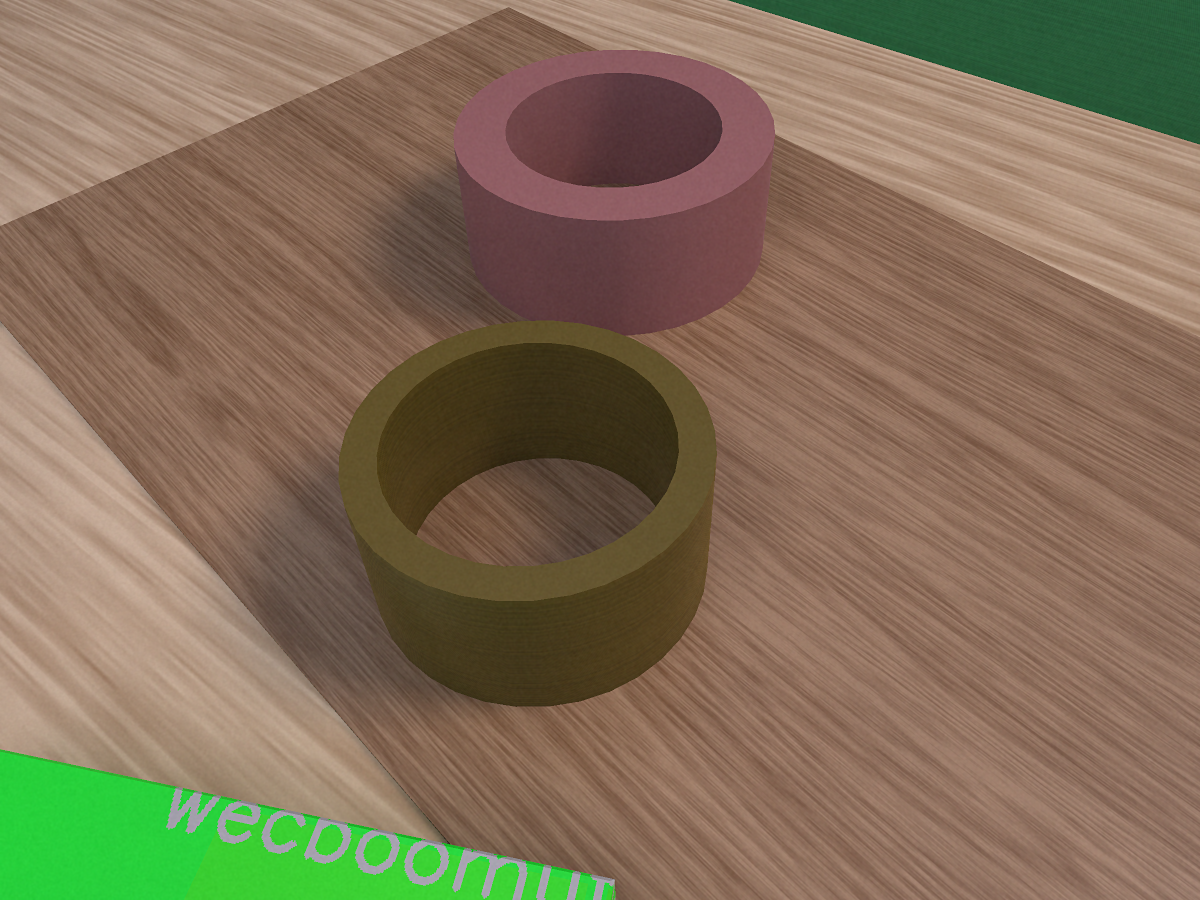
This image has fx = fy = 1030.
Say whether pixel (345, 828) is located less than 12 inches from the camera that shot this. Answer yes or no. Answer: yes
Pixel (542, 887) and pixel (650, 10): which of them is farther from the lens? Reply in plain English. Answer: Seen from the camera, of pixel (542, 887) and pixel (650, 10) the further one is pixel (650, 10).
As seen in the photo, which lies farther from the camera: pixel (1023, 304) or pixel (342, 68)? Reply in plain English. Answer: Comparing pixel (342, 68) and pixel (1023, 304), the more distant object is pixel (342, 68).
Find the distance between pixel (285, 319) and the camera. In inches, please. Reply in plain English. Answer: The distance between the lens and pixel (285, 319) is 14.5 inches.
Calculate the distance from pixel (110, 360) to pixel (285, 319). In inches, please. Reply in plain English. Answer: The actual distance between pixel (110, 360) and pixel (285, 319) is close to 2.4 inches.
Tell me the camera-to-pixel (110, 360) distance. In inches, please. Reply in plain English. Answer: Pixel (110, 360) is at a depth of 14.0 inches.
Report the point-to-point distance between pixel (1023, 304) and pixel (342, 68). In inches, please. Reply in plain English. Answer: Pixel (1023, 304) and pixel (342, 68) sit about 13.1 inches from each other.
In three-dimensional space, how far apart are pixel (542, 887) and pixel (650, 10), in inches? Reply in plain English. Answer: The actual distance between pixel (542, 887) and pixel (650, 10) is close to 17.8 inches.
